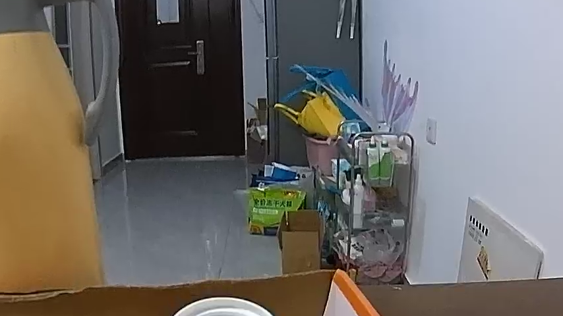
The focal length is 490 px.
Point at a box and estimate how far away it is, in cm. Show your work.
Location: (300, 231)
Endpoints: (278, 241), (321, 241)
Size in pixels = 321 - 278 = 43 px
Real size ~ 18.3 cm
Depth = focal length * real size / size in pixels = 490 * 18.3 / 43 = 208.5 cm
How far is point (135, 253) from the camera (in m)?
2.68
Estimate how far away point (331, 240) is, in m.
2.19
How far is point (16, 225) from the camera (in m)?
0.34
